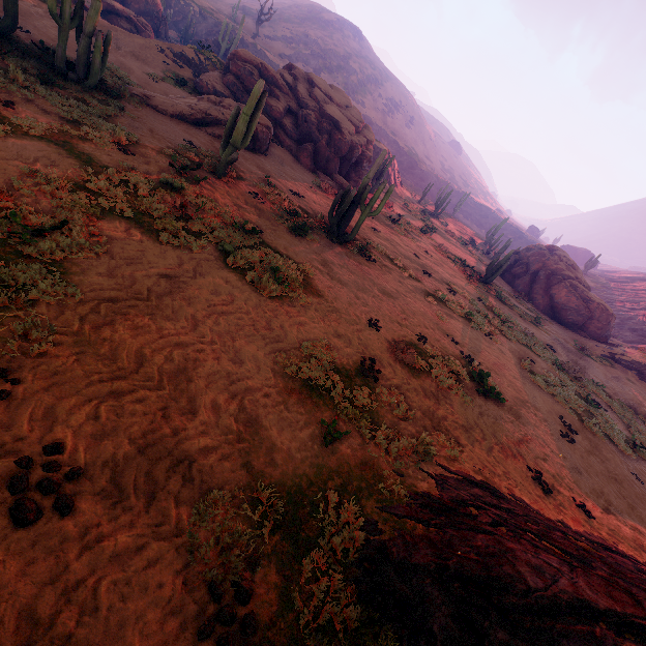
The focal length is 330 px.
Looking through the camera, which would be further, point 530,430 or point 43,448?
point 530,430

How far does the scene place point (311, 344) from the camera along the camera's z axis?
764 cm

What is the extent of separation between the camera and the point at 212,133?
1631 centimetres

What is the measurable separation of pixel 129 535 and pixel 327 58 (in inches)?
3237

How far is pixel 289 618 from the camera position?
353 centimetres

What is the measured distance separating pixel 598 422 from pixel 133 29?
4036 centimetres

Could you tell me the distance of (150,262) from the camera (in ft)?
22.7

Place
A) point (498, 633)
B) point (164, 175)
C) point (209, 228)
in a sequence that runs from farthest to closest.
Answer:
point (164, 175)
point (209, 228)
point (498, 633)

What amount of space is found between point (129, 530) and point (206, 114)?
60.4ft

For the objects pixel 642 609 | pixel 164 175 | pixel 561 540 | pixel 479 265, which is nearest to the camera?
pixel 642 609

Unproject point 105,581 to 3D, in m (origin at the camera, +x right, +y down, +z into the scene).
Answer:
(-2.02, 2.40, 3.07)

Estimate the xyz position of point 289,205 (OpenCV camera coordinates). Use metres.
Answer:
(-1.47, -5.16, 14.61)

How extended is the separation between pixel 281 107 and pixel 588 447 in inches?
961

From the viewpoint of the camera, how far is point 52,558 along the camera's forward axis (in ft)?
9.91

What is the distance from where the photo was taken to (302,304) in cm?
883

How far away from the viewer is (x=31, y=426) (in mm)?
3704

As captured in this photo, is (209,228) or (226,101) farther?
(226,101)

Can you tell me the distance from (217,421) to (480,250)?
44.8 metres

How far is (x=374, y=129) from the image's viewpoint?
63.3m

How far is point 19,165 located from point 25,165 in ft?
0.36

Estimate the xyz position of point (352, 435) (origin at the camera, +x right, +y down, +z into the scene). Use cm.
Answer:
(55, 208, 612)

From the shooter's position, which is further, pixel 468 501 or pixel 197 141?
pixel 197 141

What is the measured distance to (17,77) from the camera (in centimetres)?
964
